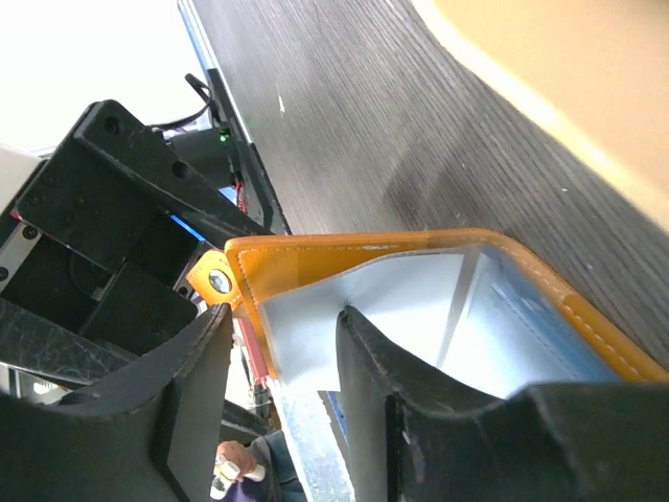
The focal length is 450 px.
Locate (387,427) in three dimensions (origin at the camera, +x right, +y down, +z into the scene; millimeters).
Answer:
(8, 27, 69)

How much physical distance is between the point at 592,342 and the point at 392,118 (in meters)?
0.10

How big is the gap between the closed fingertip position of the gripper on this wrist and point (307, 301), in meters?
0.02

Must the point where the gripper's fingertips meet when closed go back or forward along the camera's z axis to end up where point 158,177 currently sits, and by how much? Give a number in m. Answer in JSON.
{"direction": "forward", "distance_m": 0.037}

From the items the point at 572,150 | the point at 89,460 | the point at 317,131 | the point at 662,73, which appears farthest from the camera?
the point at 317,131

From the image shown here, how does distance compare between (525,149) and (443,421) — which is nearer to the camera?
(443,421)

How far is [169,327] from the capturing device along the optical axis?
212 millimetres

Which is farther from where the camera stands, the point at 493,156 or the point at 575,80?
the point at 493,156

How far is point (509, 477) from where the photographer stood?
40mm

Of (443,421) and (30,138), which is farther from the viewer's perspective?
(30,138)

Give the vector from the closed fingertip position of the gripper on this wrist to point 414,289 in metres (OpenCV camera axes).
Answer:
(0.041, -0.009, -0.012)

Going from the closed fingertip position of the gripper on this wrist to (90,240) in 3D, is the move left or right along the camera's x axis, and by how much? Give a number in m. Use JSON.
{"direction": "left", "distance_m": 0.087}

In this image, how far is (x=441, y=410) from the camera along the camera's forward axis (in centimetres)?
6.6

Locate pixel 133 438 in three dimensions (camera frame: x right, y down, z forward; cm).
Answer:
(-2.5, 2.3, 5.3)

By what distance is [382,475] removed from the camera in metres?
0.07

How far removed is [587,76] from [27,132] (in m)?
0.80

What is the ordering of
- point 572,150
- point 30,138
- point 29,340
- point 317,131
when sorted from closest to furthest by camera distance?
point 572,150, point 29,340, point 317,131, point 30,138

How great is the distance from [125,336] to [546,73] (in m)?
0.19

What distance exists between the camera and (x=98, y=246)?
18.8 cm

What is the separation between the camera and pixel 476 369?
0.507 ft

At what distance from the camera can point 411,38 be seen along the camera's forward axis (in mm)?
142

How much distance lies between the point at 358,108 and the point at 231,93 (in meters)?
0.29

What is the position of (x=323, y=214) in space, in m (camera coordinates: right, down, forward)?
(-0.007, -0.022, 0.273)

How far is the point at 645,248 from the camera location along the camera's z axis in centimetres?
9.1

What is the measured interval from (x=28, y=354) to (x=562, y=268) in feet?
0.57

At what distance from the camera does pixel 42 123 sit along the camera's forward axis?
0.67m

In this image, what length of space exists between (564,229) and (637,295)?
2.0cm
